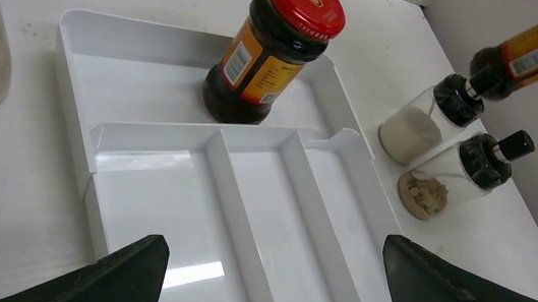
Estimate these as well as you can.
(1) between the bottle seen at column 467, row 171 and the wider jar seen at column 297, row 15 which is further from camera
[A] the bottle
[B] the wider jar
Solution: A
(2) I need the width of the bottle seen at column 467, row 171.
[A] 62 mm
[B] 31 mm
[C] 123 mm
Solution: A
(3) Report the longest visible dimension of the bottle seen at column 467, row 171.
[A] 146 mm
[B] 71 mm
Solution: A
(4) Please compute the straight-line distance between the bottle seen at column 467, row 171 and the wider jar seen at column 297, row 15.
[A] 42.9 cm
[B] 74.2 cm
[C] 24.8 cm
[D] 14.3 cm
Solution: C
